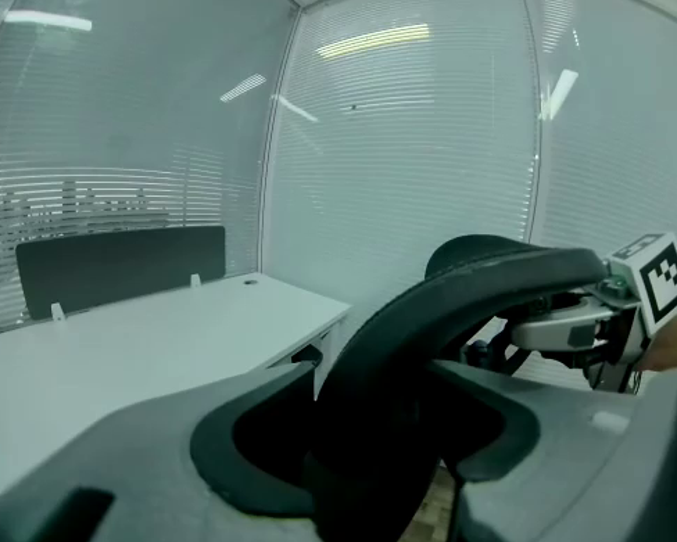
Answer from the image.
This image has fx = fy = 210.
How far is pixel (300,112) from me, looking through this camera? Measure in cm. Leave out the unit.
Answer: 85.1
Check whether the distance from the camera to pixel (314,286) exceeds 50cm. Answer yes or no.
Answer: Yes
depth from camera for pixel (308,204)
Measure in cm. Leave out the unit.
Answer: 90.3
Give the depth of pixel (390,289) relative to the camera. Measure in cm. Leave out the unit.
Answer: 76.7
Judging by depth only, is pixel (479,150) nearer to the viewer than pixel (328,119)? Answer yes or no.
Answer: Yes
